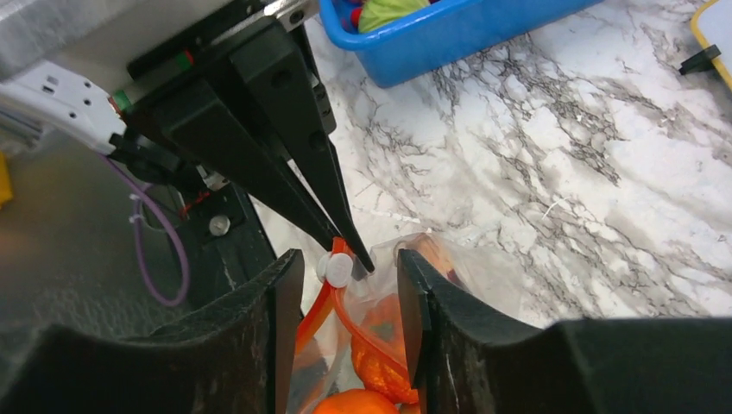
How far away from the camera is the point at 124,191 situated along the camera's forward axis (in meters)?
0.554

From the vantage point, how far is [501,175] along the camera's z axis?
17.24 inches

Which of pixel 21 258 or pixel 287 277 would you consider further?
pixel 21 258

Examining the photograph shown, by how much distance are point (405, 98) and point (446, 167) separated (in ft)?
0.380

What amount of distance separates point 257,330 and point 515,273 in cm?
37.2

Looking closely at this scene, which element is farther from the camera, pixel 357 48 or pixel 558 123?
pixel 558 123

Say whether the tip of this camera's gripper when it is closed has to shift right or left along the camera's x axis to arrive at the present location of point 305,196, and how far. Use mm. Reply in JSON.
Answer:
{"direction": "left", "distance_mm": 21}

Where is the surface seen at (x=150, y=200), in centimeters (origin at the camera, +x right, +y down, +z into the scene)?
(-30.8, -1.3, 52.4)

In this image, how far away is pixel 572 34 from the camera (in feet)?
1.558

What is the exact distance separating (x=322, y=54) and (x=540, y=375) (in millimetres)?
581

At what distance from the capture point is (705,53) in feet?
1.297

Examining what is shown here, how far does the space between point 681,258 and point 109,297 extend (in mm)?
683

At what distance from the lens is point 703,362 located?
3.1cm

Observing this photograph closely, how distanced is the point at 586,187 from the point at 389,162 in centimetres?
22.7

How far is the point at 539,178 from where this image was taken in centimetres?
42.7

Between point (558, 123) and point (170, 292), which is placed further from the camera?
point (170, 292)

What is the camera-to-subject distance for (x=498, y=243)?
1.361 feet

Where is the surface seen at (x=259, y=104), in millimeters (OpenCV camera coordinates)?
(-38, -36, 129)

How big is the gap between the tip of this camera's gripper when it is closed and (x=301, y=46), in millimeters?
92

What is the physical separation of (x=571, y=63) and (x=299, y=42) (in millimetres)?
431

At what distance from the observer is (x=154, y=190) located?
54.2cm

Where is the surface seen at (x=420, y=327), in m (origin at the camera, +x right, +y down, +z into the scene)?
(0.012, 0.026, 0.084)

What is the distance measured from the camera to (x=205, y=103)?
0.391 ft

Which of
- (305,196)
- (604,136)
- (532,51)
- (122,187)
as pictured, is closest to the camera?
(305,196)

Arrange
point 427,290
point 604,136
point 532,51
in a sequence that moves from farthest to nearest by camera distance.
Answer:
1. point 532,51
2. point 604,136
3. point 427,290

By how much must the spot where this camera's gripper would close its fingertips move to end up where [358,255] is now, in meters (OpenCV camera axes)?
(0.002, 0.005, 0.037)

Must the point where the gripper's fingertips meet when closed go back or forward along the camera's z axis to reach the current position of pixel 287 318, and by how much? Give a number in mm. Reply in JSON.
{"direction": "back", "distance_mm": 44}
